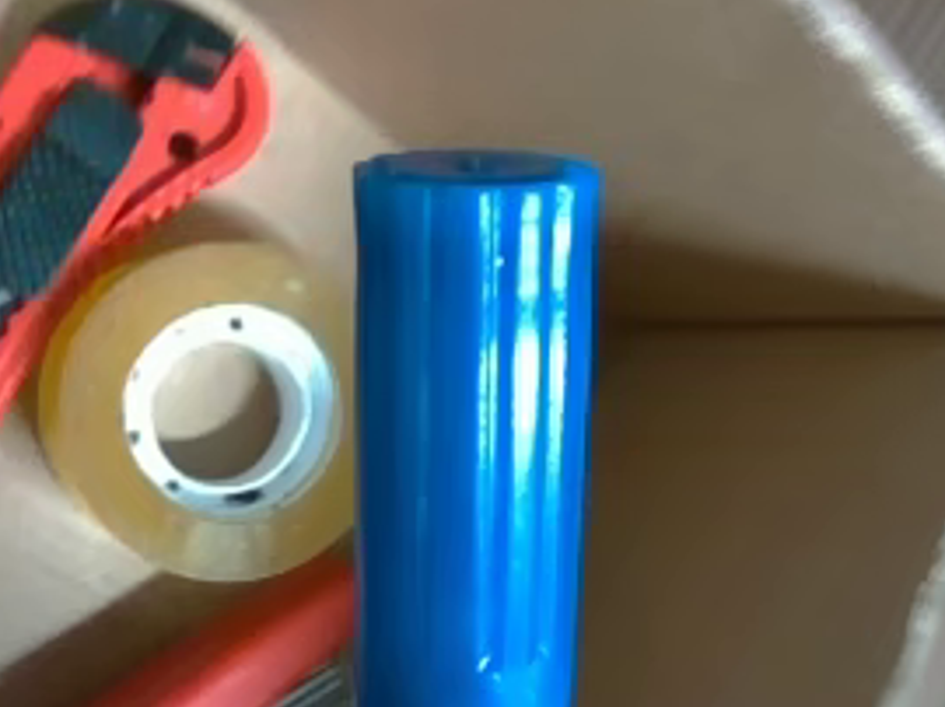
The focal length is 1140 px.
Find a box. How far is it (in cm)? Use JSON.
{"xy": [575, 5], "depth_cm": 14.3}
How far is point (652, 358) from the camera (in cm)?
22.0
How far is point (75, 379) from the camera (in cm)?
17.2
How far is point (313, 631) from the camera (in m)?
0.189
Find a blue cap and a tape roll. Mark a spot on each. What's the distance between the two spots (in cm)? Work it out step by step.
Blue cap: at (474, 218), depth ≈ 6.4 cm
Tape roll: at (225, 302), depth ≈ 17.9 cm
Difference in the image plane ≈ 3.7 cm
Depth difference = 17.9 - 6.4 = 11.5 cm
Total distance = sqrt(difference in the image plane^2 + depth difference^2) = sqrt(3.7^2 + 11.5^2) = 12.1 cm
